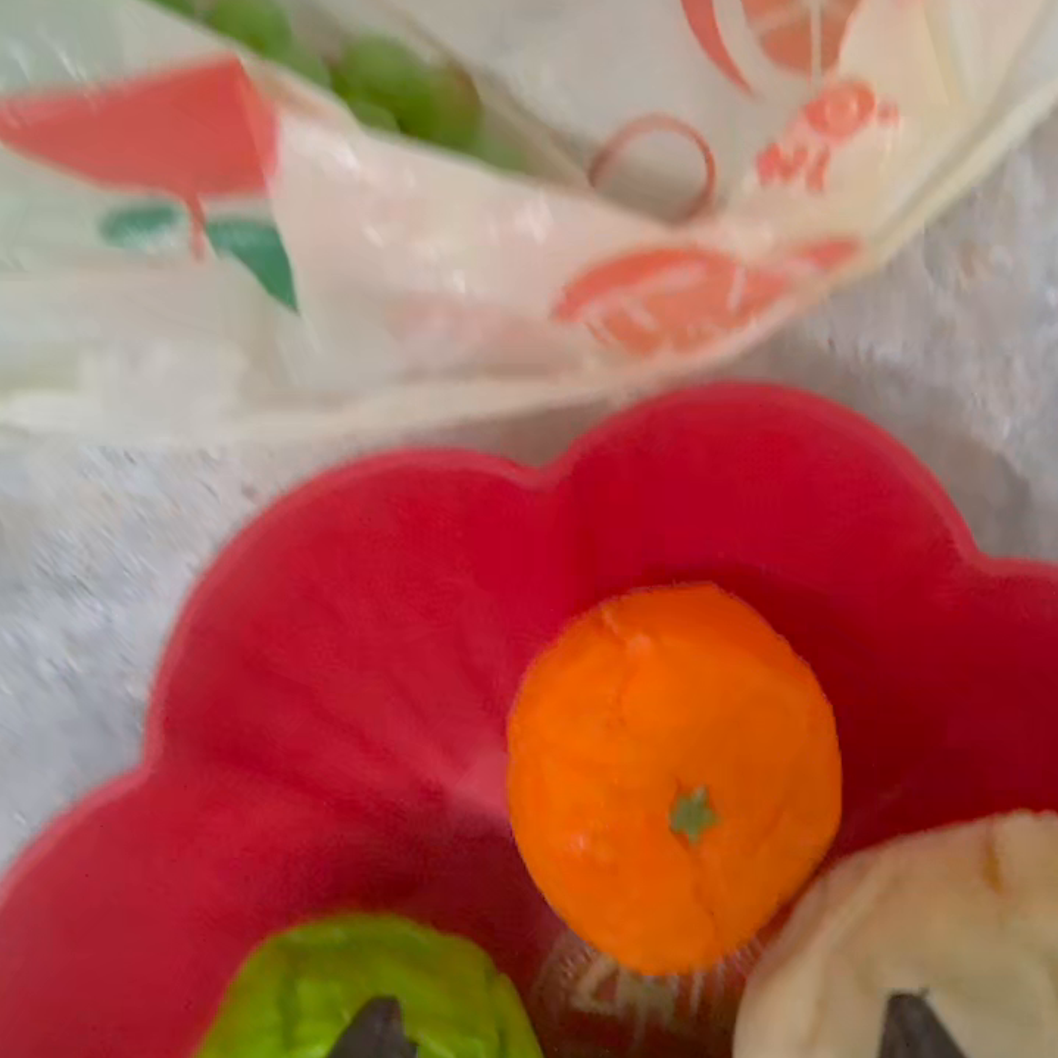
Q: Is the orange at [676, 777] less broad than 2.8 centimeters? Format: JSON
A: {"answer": false}
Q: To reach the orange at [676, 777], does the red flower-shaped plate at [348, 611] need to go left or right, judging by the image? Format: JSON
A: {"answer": "right"}
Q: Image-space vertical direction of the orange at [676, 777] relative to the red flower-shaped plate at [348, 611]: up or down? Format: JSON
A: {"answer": "down"}
